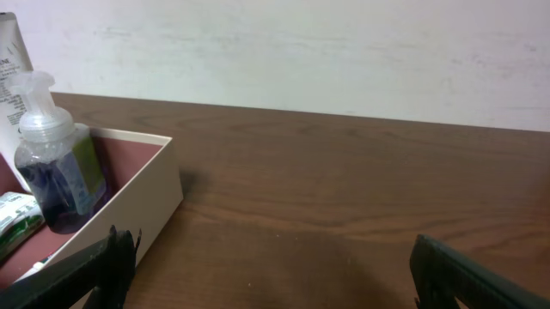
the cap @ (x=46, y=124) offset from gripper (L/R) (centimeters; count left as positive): +21
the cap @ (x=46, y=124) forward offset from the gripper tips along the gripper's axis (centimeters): 17
